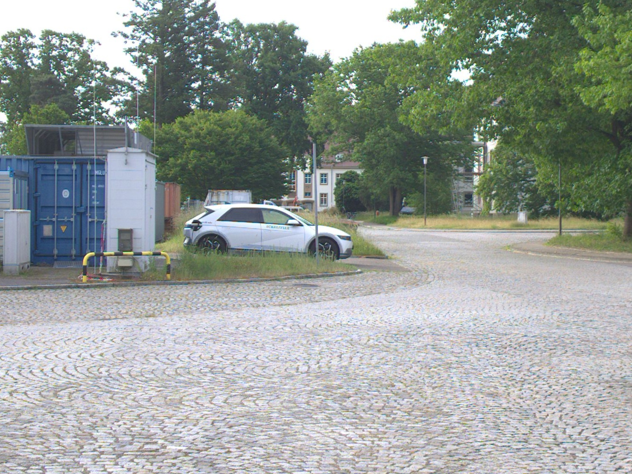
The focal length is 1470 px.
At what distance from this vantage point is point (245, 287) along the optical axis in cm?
2973

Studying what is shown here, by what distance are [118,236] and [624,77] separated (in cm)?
1703

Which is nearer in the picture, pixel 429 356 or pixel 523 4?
pixel 429 356

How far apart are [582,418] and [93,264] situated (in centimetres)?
2405

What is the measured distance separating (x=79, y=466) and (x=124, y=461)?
393 millimetres

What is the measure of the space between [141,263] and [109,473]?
2205 centimetres

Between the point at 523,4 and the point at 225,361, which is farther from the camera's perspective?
the point at 523,4

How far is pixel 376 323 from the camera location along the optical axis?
19812 mm

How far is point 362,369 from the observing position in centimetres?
1454

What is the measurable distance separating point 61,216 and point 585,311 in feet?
52.4

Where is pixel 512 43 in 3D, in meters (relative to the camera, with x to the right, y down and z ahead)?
(7.91, -7.75, 59.23)

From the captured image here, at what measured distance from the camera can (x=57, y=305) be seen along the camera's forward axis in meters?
25.1

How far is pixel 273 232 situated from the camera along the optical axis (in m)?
39.5

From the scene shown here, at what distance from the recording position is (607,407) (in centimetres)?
1247

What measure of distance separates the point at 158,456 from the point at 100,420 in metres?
1.54

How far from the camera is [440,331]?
18.8m

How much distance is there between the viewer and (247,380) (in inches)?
533

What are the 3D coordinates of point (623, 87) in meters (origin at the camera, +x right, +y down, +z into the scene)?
(9.29, -4.49, 44.37)

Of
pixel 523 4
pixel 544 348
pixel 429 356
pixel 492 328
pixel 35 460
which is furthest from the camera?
pixel 523 4

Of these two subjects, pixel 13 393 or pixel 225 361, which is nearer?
pixel 13 393

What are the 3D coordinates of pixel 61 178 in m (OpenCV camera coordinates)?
(-5.99, -1.36, 34.85)

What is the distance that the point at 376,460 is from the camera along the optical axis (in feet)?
31.1

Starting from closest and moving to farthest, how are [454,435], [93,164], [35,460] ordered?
[35,460]
[454,435]
[93,164]
